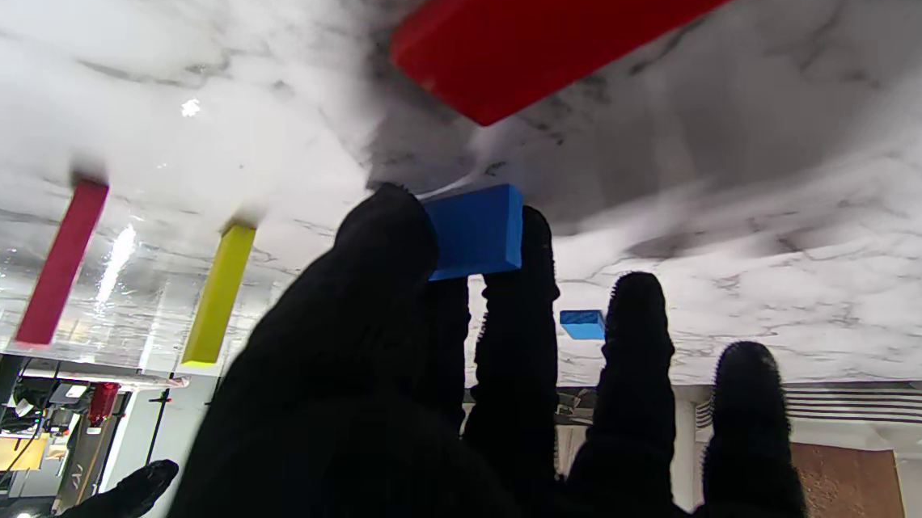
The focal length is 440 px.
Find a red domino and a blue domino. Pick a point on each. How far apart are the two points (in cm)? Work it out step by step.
Red domino: at (42, 314), depth ≈ 10.6 cm
Blue domino: at (477, 217), depth ≈ 11.0 cm
Difference across the image ≈ 10.8 cm
Depth difference = 11.0 − 10.6 = 0.4 cm
Straight-line distance = √(difference across the image² + depth difference²) = √(10.8² + 0.4²) = 10.8 cm
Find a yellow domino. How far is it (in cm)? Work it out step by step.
Position in the image: (236, 242)
Opposite edges: (197, 365), (240, 226)
Apparent size = √((240 − 197)² + (365 − 226)²) = 145 px
Real size ≈ 4.3 cm
Distance = focal length × real size ÷ apparent size = 440 × 4.3 ÷ 145 = 13.0 cm
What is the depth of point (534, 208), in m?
0.119
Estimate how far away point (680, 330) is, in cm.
25.8
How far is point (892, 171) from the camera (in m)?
0.094
